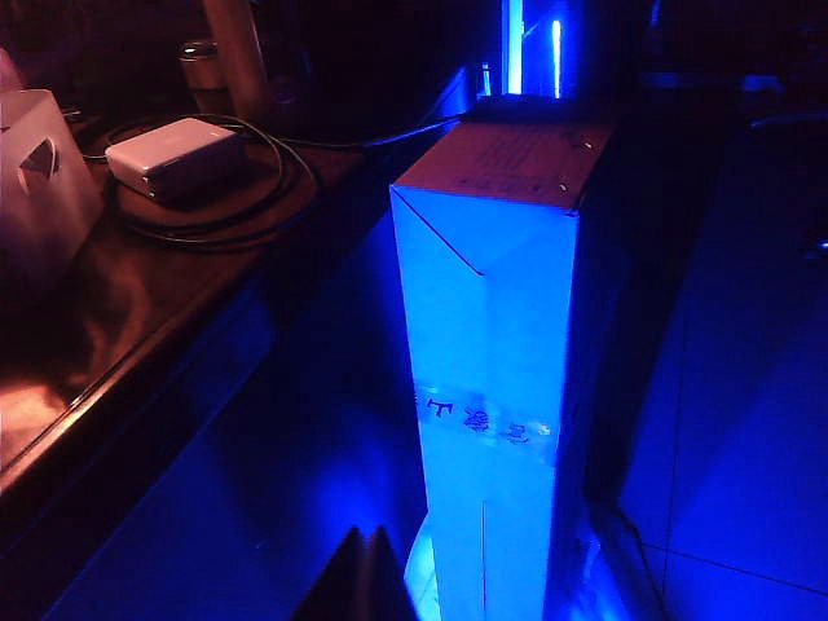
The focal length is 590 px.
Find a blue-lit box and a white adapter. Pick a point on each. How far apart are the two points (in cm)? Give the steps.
Blue-lit box: at (484, 206), depth ≈ 33.3 cm
White adapter: at (183, 155), depth ≈ 42.9 cm
Difference across the image ≈ 21.5 cm
Depth difference = 42.9 − 33.3 = 9.6 cm
Total distance = √(difference across the image² + depth difference²) = √(21.5² + 9.6²) = 23.5 cm
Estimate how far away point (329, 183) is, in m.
0.44
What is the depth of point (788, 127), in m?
2.27
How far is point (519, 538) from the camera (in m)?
0.51
